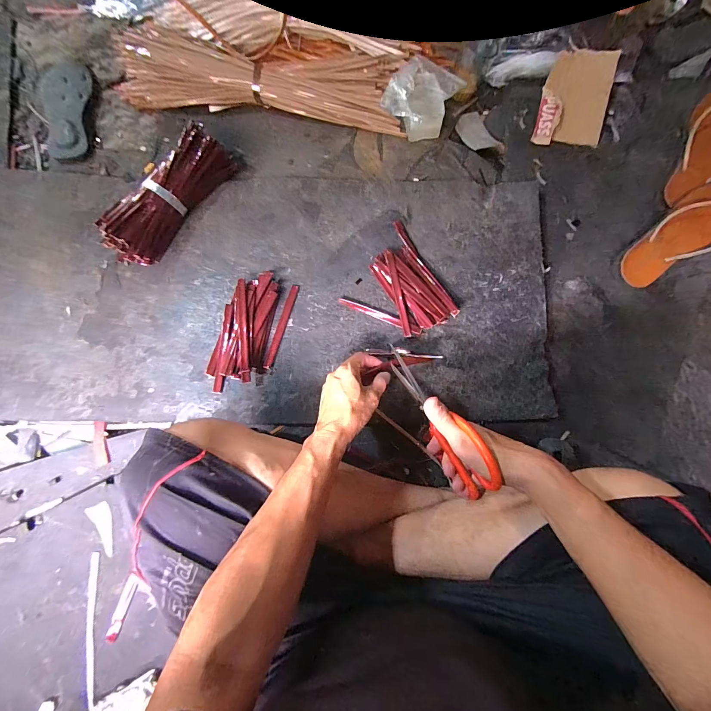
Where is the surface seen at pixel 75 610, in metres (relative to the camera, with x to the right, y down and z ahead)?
(-0.396, 0.361, 0.472)

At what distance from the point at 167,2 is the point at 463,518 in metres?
1.050

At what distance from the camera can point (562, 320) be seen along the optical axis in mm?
571

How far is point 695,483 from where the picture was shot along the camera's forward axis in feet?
1.728

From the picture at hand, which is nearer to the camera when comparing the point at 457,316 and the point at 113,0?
the point at 457,316

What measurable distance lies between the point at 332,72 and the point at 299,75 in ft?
0.205

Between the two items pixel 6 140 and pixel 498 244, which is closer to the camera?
pixel 498 244

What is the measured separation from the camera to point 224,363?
528mm

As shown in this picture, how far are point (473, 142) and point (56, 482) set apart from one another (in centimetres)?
92.1

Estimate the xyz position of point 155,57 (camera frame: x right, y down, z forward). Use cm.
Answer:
(-37.2, -55.4, 61.8)

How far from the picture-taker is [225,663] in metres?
0.250

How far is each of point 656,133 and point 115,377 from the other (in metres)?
1.031

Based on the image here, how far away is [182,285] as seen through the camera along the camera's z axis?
22.16 inches

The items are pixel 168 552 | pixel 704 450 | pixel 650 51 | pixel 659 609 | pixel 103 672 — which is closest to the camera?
pixel 659 609

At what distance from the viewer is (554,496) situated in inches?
12.07

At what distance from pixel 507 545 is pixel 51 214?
84.1cm

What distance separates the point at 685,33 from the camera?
0.638 meters

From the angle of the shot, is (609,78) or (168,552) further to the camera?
(609,78)

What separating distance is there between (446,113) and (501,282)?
13.47 inches

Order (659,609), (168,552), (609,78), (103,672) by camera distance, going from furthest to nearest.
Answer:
1. (609,78)
2. (103,672)
3. (168,552)
4. (659,609)

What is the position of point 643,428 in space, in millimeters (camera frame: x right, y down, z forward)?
(477, 120, 552)

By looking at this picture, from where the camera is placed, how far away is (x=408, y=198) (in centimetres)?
57.4

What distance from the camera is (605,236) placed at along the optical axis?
0.586 meters
